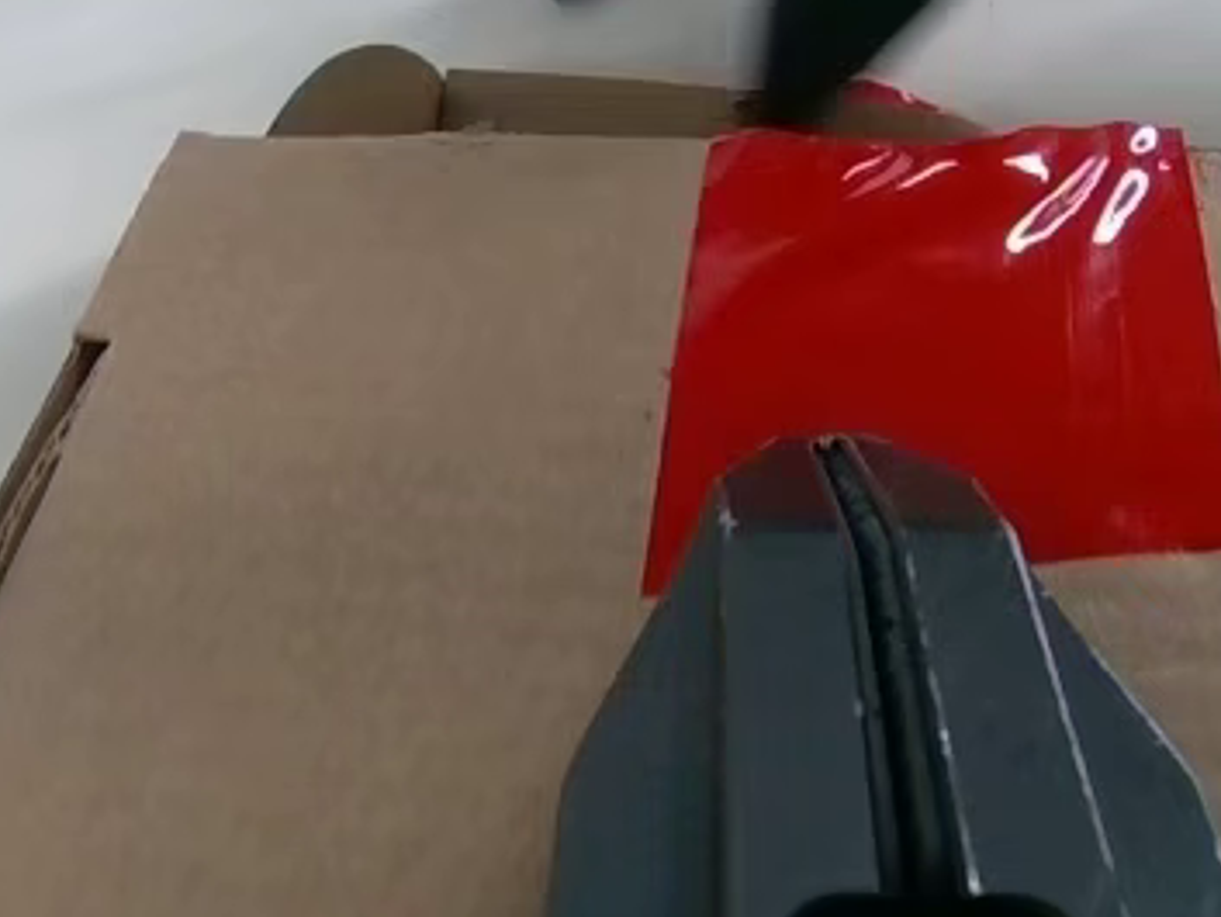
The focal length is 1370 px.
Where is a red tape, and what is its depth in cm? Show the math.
Position in the image: (952, 344)
Edges: (672, 367), (1220, 323)
Apparent size = √((1220 − 672)² + (367 − 323)²) = 550 px
Actual size ≈ 4.6 cm
Depth = focal length × actual size / apparent size = 1370 × 4.6 / 550 = 11.5 cm
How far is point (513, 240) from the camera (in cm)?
12.9
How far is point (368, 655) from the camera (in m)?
0.103
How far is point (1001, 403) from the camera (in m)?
0.111
